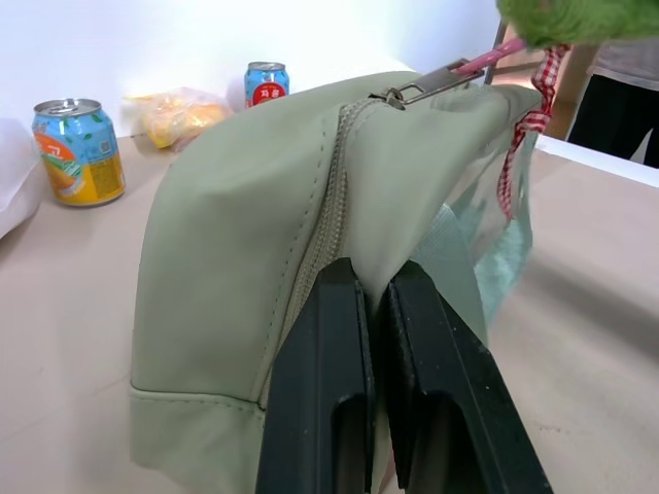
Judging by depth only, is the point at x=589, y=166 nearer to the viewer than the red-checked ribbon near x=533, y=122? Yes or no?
no
